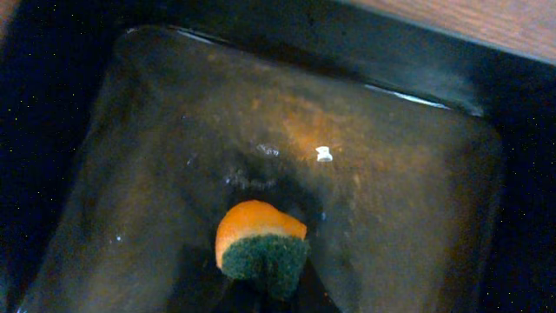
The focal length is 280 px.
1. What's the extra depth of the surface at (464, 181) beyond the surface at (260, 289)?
60 millimetres
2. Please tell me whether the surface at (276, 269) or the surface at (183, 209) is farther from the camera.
The surface at (183, 209)
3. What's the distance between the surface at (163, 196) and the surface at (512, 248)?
140 millimetres
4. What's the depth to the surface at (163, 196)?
115 millimetres
